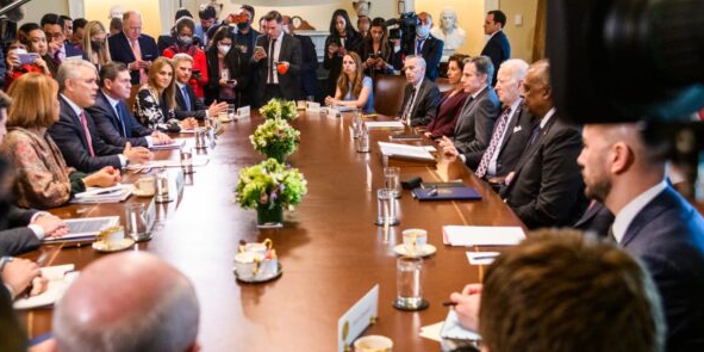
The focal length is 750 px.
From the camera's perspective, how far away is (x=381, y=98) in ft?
24.1

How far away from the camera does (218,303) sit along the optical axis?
181 centimetres

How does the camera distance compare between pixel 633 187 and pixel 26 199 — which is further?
pixel 26 199

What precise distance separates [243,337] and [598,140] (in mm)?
1020

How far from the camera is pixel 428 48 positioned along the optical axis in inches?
329

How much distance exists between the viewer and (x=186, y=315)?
40.2 inches

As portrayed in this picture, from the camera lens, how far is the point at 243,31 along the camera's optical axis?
7.98 meters

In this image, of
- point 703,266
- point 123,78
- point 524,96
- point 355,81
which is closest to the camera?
point 703,266

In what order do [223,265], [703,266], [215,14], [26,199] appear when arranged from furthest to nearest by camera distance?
[215,14]
[26,199]
[223,265]
[703,266]

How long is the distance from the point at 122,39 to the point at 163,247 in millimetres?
5869

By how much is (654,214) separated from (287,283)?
915 millimetres

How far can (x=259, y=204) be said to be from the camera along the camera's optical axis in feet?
7.98

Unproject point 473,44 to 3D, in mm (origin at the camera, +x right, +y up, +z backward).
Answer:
(1762, 1900, -10803)

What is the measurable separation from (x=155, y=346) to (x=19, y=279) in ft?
3.53

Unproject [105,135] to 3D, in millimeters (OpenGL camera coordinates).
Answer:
(-1494, 245, -4531)

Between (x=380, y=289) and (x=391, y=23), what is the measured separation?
6969 mm

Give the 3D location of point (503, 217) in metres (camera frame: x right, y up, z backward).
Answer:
(0.53, -0.15, -2.60)

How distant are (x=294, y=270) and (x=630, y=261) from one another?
46.3 inches

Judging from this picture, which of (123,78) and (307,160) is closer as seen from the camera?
(307,160)

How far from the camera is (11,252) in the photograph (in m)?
2.24

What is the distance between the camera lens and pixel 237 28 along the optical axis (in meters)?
8.00

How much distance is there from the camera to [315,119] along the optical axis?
5.78 metres

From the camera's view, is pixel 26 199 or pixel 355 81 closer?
pixel 26 199
